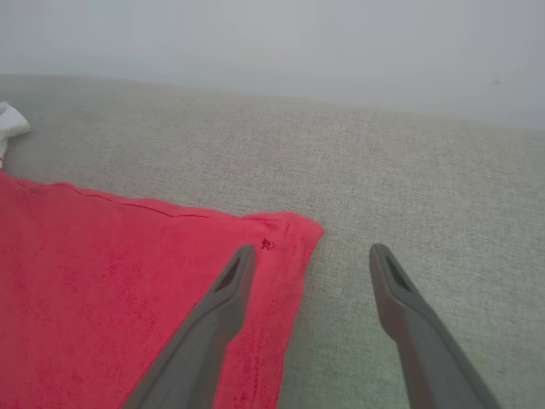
between the spot at (210, 129) and the spot at (24, 226) which is further from camera the spot at (210, 129)
between the spot at (540, 74) and the spot at (297, 213) which is further from camera the spot at (540, 74)
between the spot at (334, 258) and the spot at (323, 171) which is further from camera the spot at (323, 171)
is the camera less than 11 centimetres away from the spot at (525, 222) no
Measure the spot at (297, 213) to the spot at (24, 226), straight line. Report lengths in cm. 18.7 centimetres
Please give distance of the spot at (334, 258) from the spot at (525, 222). Report lengths in cm. 13.3 centimetres
Between the spot at (210, 129) and the spot at (323, 171), what's the distance in cm? 11.5 centimetres
